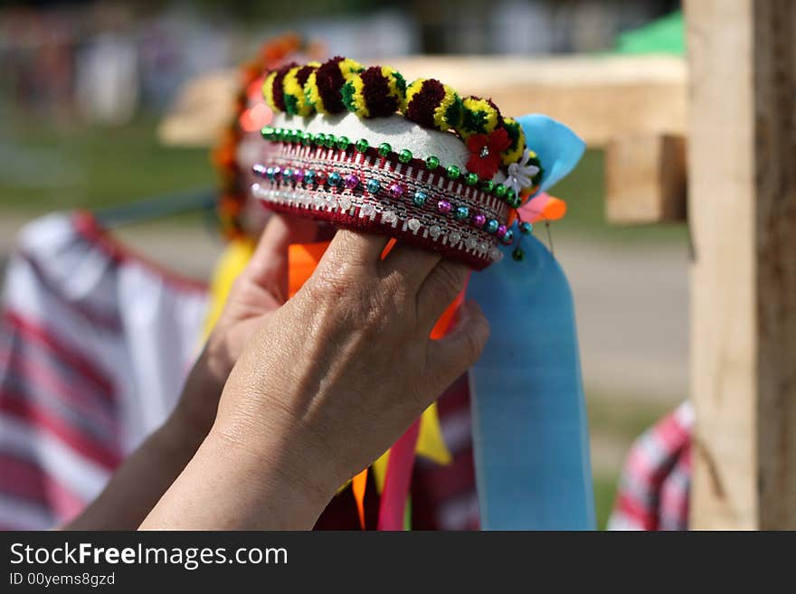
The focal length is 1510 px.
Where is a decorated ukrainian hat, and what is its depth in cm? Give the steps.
Pixel: (470, 223)
Edge pixels: (351, 61), (586, 527)
Apparent size = √((586 − 351)² + (527 − 61)²) = 522 px
True size ≈ 37.2 cm
Distance from the camera = focal length × true size / apparent size = 1510 × 37.2 / 522 = 107.6 cm
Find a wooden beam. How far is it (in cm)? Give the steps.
Pixel: (572, 90)
Edge pixels: (384, 61), (686, 104)
Apparent size = √((686 − 384)² + (104 − 61)²) = 305 px
True size ≈ 30.1 cm
Distance from the camera = focal length × true size / apparent size = 1510 × 30.1 / 305 = 149.0 cm
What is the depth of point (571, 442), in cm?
119.0
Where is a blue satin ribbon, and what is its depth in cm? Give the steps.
Pixel: (533, 380)
Edge pixels: (529, 528), (536, 116)
Apparent size = √((536 − 529)² + (528 − 116)²) = 412 px
True size ≈ 32.5 cm
Distance from the camera = focal length × true size / apparent size = 1510 × 32.5 / 412 = 119.1 cm
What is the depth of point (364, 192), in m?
1.004
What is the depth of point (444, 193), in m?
1.019
